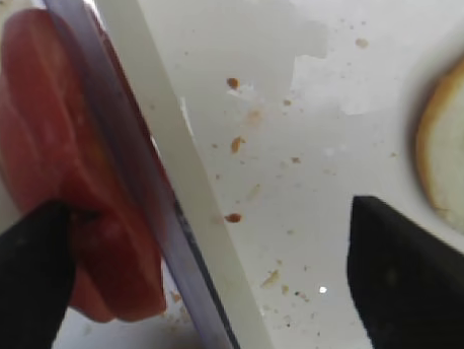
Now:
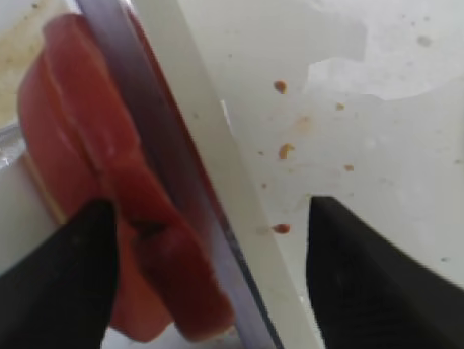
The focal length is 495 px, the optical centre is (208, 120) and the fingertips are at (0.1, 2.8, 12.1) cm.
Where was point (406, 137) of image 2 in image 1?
[347, 132]
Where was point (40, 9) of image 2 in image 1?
[6, 5]
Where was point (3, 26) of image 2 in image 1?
out of view
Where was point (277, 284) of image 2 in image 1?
[228, 272]
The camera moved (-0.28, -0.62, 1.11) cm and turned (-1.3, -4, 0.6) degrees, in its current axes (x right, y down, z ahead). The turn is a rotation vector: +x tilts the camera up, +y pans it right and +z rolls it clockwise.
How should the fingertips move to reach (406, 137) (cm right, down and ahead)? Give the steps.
In image 1: (347, 132)
Lens distortion: small
Without the rotation = (347, 132) rotated by (1.3, 4, -0.6) degrees = (385, 119)
Shift in x = 385 - 406 = -21 px
Pixels from centre = 385 - 208 = 177 px
Depth = (focal length * move right - pixels from centre * move ahead) / shift = (495 * (-0.28) - 177 * 1.11) / (-21) = (-138.6 - 196.47) / (-21) = -335.07 / (-21) = 16.0 cm
Right of the camera = (x - centre x) * depth / focal length = (406 - 208) * 16.0 / 495 = 6.4 cm
Down from the camera = (y - centre y) * depth / focal length = (137 - 120) * 16.0 / 495 = 0.5 cm
Offset = (right, down, depth) - fingertips = (6.4, 0.5, 16.0) - (0.1, 2.8, 12.1) = (6.3, -2.3, 3.9) cm
If I closed now, would that point be between the fingertips? no
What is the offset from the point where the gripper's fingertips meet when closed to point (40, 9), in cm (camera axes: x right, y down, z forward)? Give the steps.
In image 1: (6, 5)
Lens distortion: small
Without the rotation = (6, 5) rotated by (1.3, 4, -0.6) degrees = (43, -2)
Shift in y = -2 - 9 = -11 px
Pixels from centre = -2 - 120 = -122 px
Depth = (focal length * move down - pixels from centre * move ahead) / shift = (495 * (-0.62) - (-122) * 1.11) / (-11) = (-306.9 - (-135.42)) / (-11) = -171.48 / (-11) = 15.6 cm
Right of the camera = (x - centre x) * depth / focal length = (40 - 208) * 15.6 / 495 = -5.3 cm
Down from the camera = (y - centre y) * depth / focal length = (9 - 120) * 15.6 / 495 = -3.5 cm
Offset = (right, down, depth) - fingertips = (-5.3, -3.5, 15.6) - (0.1, 2.8, 12.1) = (-5.4, -6.3, 3.5) cm
If I closed now, would that point be between the fingertips? no
